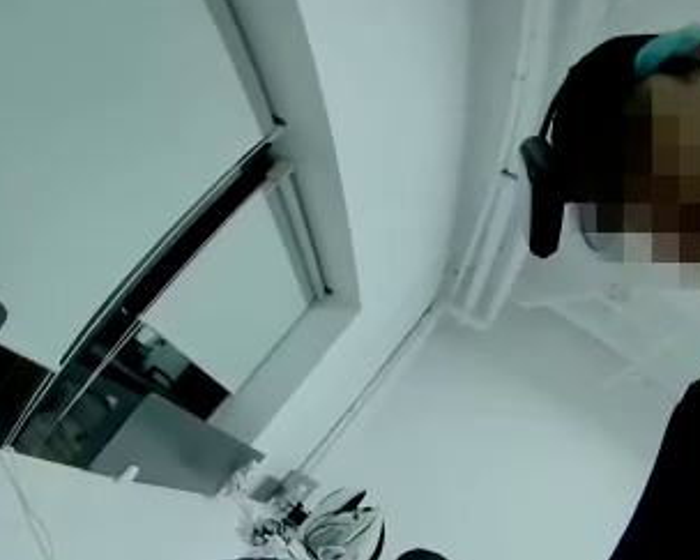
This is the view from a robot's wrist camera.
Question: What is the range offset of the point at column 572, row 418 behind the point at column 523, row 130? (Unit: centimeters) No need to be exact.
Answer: approximately 91 cm

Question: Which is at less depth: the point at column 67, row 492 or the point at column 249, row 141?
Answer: the point at column 67, row 492

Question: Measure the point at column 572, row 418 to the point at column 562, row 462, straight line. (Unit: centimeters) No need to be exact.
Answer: approximately 36 cm

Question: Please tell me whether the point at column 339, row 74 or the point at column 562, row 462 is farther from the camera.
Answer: the point at column 562, row 462

